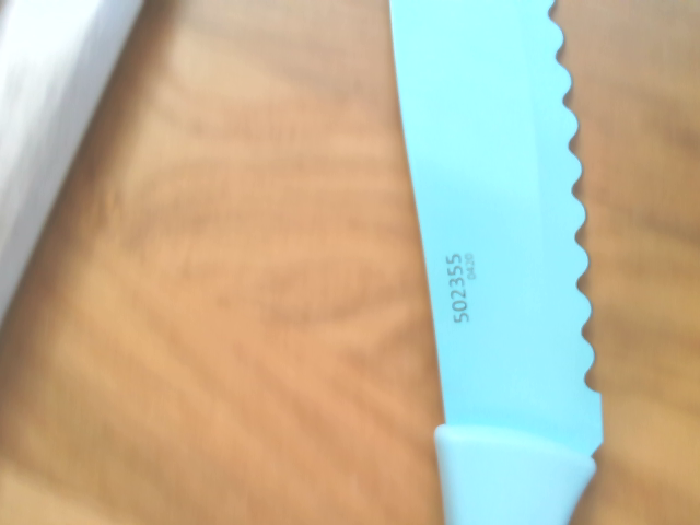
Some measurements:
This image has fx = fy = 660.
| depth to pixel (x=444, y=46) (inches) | 6 |
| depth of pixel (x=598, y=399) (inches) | 6 |
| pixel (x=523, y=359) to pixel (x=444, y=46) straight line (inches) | 3 |
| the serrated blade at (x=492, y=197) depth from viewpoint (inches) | 6 |
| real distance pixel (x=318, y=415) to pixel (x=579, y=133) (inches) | 3 |
